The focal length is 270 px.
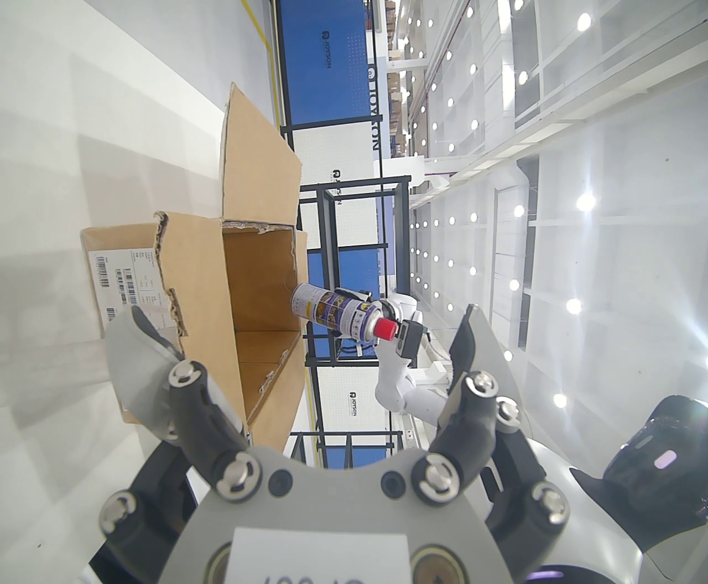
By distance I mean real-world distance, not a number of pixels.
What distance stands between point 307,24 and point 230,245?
3.563 meters

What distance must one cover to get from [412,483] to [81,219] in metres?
0.379

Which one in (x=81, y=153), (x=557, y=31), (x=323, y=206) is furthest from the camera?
(x=557, y=31)

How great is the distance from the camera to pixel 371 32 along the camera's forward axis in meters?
2.697

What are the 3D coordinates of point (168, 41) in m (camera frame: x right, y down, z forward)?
(-0.858, -1.291, 1.220)

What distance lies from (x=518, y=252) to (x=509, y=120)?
230.3 centimetres

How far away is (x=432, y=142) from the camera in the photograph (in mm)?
6019

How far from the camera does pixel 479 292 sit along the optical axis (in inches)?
228.42

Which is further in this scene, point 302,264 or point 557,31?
point 557,31

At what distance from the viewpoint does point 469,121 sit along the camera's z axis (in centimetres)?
512.8

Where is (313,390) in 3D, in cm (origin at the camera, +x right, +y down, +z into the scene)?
(-31.8, 119.6, 338.0)

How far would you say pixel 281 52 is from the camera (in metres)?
2.790

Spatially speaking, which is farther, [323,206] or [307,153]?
[307,153]

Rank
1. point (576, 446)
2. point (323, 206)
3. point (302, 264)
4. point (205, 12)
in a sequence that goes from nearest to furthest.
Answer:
point (302, 264)
point (323, 206)
point (205, 12)
point (576, 446)

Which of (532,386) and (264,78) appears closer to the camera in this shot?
(264,78)

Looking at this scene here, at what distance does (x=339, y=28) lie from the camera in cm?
267.8

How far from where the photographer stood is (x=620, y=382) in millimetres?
3496

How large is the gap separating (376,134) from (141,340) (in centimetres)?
343.1

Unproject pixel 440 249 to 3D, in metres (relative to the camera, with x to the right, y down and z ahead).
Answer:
(2.689, -1.266, 6.966)

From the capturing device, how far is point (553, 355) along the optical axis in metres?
4.401

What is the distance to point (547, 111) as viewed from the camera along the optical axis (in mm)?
3769

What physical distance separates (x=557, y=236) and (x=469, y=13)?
4.263 m

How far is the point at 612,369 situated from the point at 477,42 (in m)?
5.902
